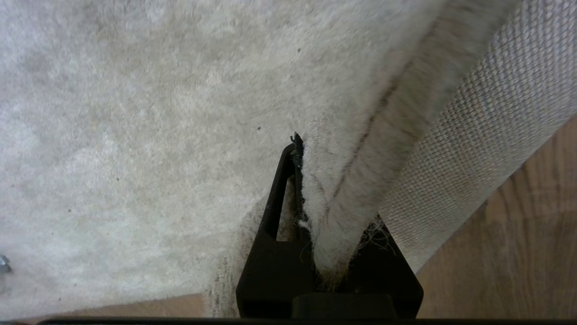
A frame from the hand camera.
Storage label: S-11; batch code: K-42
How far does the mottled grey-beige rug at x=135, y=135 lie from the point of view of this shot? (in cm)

32.6 centimeters

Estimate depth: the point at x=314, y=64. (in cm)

26.6 centimeters

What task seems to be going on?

Folding or lifting a rug

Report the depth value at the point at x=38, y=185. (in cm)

38.4 centimeters

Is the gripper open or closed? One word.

Closed

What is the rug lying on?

The rug is on a brown wood-look floor.

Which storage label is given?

The storage label is S-11.

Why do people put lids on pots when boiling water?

A lid traps heat, so the water boils faster.

